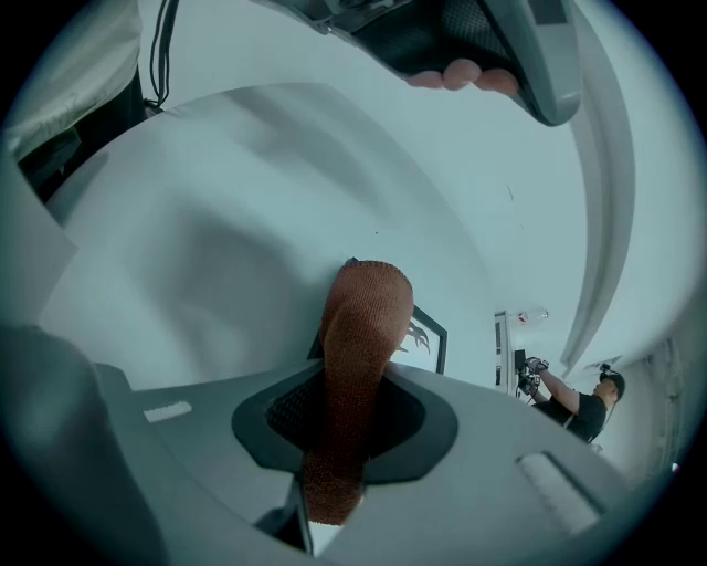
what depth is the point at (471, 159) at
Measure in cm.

around 44.8 centimeters

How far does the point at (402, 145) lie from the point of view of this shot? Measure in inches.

around 19.0 inches

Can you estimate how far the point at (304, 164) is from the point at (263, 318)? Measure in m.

around 0.190 meters

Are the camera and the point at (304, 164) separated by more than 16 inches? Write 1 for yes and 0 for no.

0

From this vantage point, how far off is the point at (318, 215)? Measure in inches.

around 6.8 inches

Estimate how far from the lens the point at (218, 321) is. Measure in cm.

around 9.4 centimeters

